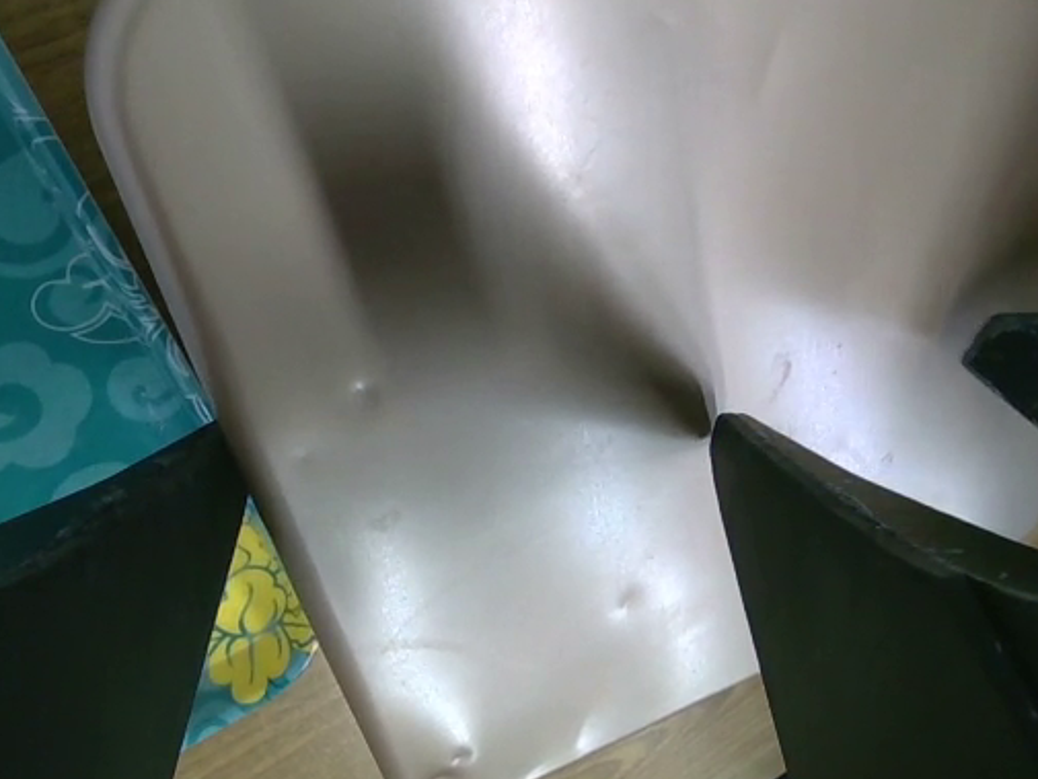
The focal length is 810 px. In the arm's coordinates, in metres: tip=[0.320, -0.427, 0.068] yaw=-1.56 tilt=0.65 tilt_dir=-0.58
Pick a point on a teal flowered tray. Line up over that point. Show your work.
Teal flowered tray: pixel (3, 364)
Where the gripper would land: (478, 434)
Error right in the image ≈ -0.082 m
Error up in the image ≈ 0.009 m
Image right, in the arm's axes = (cos(yaw), sin(yaw)) = (cos(-1.56), sin(-1.56)) = (0.011, -1.000)
Image up, in the arm's axes = (-sin(yaw), cos(yaw)) = (1.000, 0.011)
Move = error right × image right + error up × image up = -0.082 × (0.011, -1.000) + 0.009 × (1.000, 0.011) = (0.008, 0.082) m
Target = tip + move = (0.320, -0.427) + (0.008, 0.082) = (0.328, -0.345) m
Length of the move = √(0.008² + 0.082²) = 0.082 m
Lined up already (within 0.02 m)? 0.082 ≥ 0.02, so no
